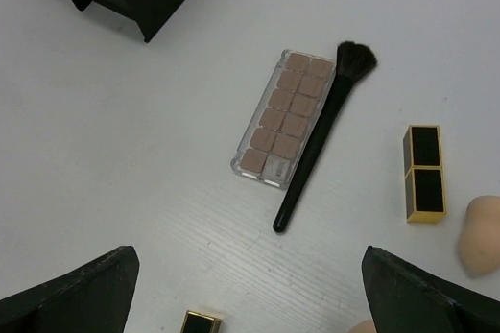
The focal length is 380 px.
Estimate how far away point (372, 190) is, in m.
0.30
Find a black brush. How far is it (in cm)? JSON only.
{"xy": [356, 61], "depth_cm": 33.4}
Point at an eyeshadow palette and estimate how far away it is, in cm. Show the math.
Pixel: (285, 116)
Edges: (258, 106), (311, 129)
Size in the image = √((311 − 258)² + (129 − 106)²) = 58 px
Real size ≈ 5.3 cm
Distance = focal length × real size / size in the image = 380 × 5.3 / 58 = 34.7 cm
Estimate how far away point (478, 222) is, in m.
0.26
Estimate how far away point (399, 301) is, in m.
0.11
